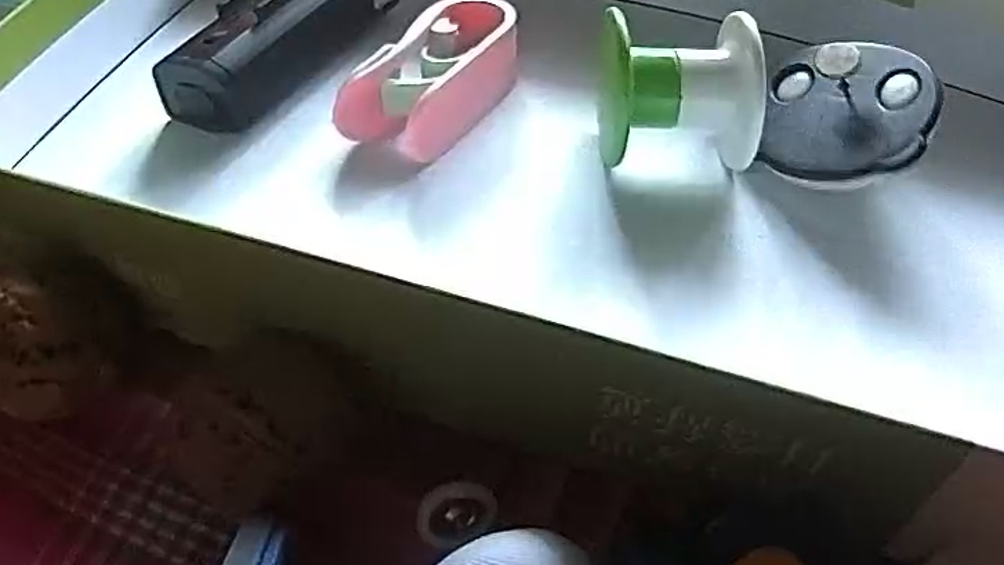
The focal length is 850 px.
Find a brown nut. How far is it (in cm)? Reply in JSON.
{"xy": [28, 348], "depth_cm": 12.8}
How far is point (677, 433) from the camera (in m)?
0.114
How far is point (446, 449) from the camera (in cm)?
13.9
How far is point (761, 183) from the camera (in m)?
0.174
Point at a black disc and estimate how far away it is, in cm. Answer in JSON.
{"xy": [856, 100], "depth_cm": 15.9}
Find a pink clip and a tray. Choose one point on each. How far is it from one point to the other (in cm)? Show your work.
Pink clip: at (428, 79), depth ≈ 18.6 cm
Tray: at (456, 348), depth ≈ 11.9 cm
Gap across the image ≈ 5.8 cm
Depth gap = 18.6 - 11.9 = 6.7 cm
Straight-line distance = √(gap across the image² + depth gap²) = √(5.8² + 6.7²) = 8.9 cm
